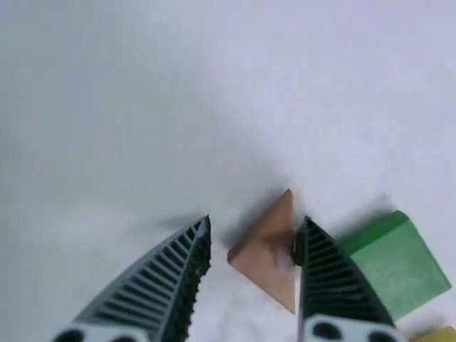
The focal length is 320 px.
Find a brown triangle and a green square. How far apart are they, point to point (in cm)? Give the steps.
Brown triangle: pixel (265, 255), depth ≈ 12.4 cm
Green square: pixel (392, 260), depth ≈ 11.9 cm
Difference across the image ≈ 4.6 cm
Depth difference = 12.4 − 11.9 = 0.5 cm
Straight-line distance = √(difference across the image² + depth difference²) = √(4.6² + 0.5²) = 4.6 cm
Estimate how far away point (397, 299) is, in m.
0.124
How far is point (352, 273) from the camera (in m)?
0.096
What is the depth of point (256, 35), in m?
0.111
